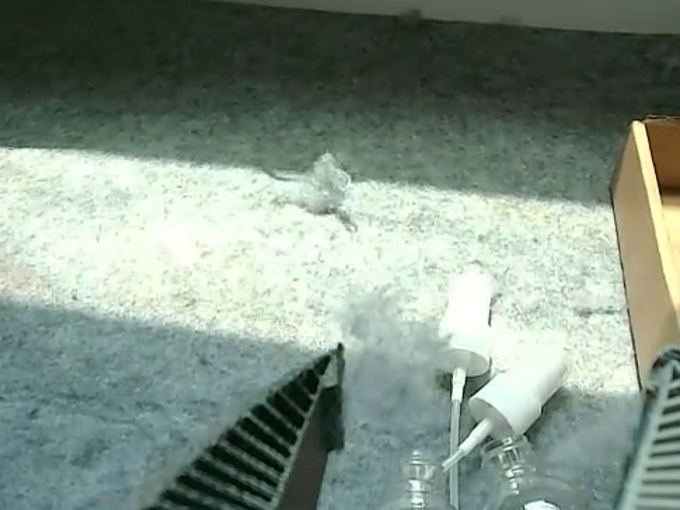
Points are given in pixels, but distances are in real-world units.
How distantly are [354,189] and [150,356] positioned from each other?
0.424 feet

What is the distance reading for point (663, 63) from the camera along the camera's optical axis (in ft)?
1.264

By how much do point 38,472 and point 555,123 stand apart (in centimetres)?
30.4

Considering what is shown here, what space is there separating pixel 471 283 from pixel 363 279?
5.0 centimetres

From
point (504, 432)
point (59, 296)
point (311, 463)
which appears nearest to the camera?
point (311, 463)

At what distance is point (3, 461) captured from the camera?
0.243 meters

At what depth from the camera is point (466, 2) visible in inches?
16.00

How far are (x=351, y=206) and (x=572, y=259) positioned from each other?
0.110 metres

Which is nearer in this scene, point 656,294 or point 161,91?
point 656,294

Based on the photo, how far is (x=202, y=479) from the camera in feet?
0.308

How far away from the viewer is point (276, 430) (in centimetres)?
11.0

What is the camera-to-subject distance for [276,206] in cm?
32.0

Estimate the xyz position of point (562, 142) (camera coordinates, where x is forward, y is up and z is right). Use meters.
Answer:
(0.345, 0.062, 0.122)

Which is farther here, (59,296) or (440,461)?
(59,296)

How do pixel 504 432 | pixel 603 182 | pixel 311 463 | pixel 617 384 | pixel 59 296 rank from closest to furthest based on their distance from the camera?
pixel 311 463
pixel 504 432
pixel 617 384
pixel 59 296
pixel 603 182

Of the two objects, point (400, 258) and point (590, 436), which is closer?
point (590, 436)

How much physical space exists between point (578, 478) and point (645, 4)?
0.990ft

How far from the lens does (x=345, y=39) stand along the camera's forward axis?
0.404 metres

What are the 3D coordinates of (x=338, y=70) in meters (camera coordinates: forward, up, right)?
(0.386, 0.111, -0.001)

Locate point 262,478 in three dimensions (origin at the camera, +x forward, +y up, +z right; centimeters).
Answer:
(9.9, -3.5, -1.2)

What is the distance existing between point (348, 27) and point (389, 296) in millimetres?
209

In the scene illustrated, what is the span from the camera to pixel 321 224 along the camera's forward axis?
1.023 ft

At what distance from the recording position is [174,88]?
14.86 inches
